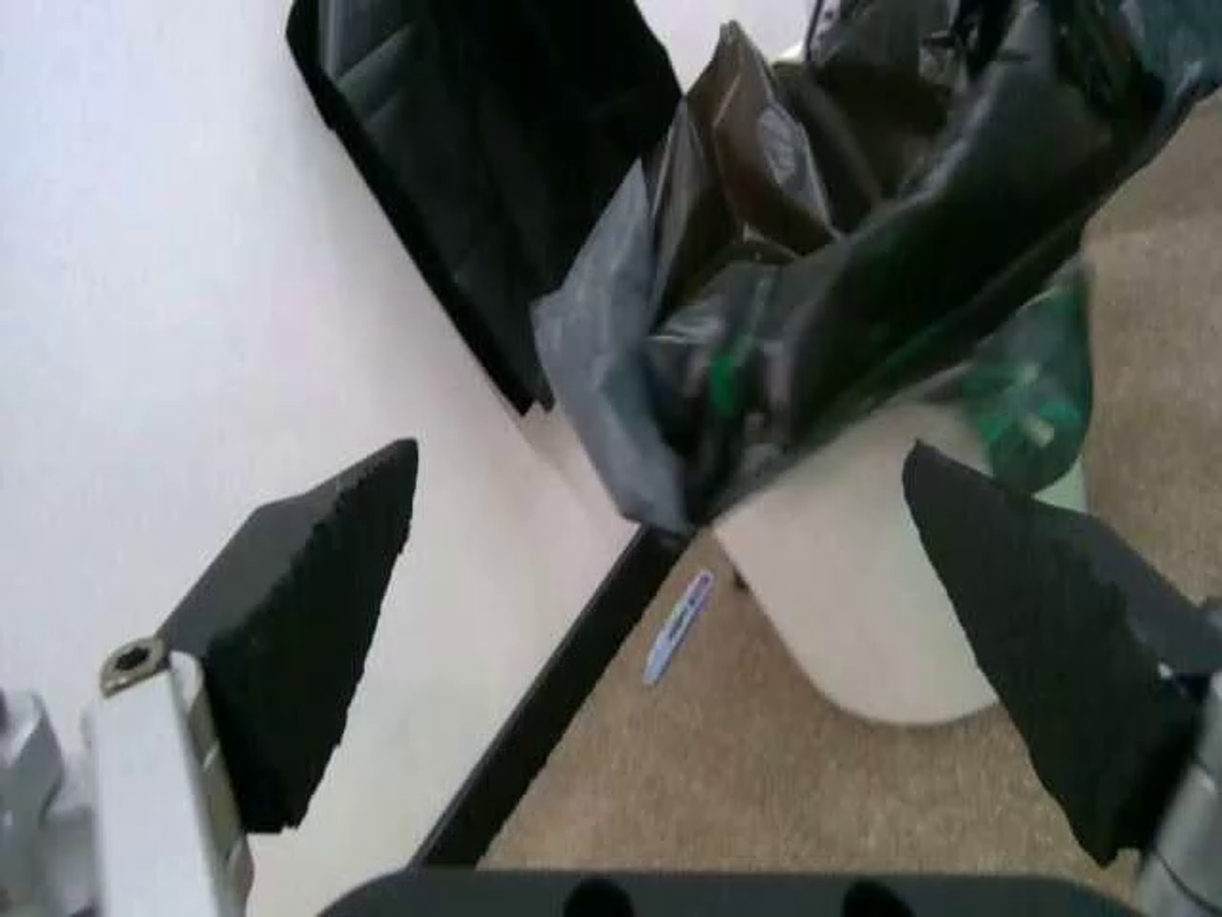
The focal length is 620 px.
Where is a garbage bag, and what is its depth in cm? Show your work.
Location: (493, 119)
Endpoints: (391, 221), (663, 49)
Span in pixels = √((663 − 391)² + (221 − 49)²) = 322 px
Actual span ≈ 24.8 cm
Distance from the camera = focal length × actual span ÷ span in pixels = 620 × 24.8 ÷ 322 = 47.8 cm
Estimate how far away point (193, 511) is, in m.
0.418
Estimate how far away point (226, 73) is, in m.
0.423
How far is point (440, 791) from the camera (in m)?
0.521
